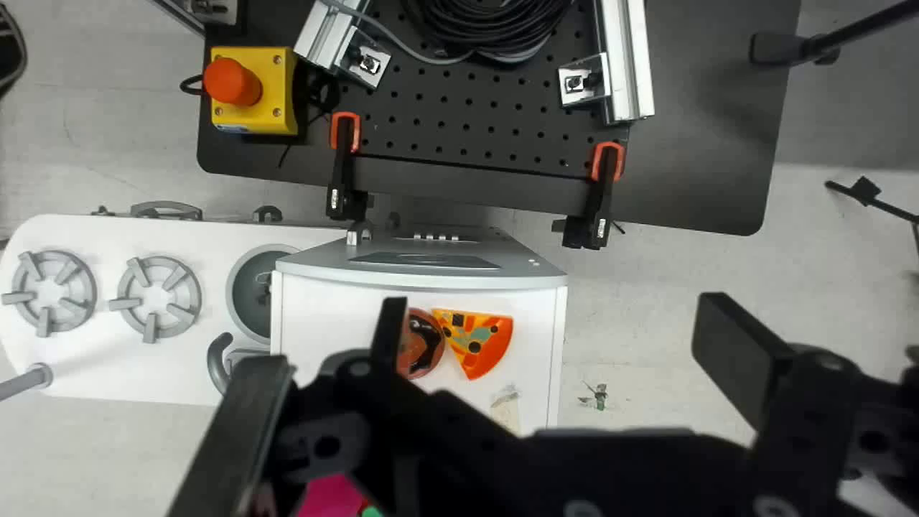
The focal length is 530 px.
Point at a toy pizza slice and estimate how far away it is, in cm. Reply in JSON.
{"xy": [477, 332], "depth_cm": 44.2}
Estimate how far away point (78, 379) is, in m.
0.87
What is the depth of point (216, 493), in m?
0.08
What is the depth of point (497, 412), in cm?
46.5
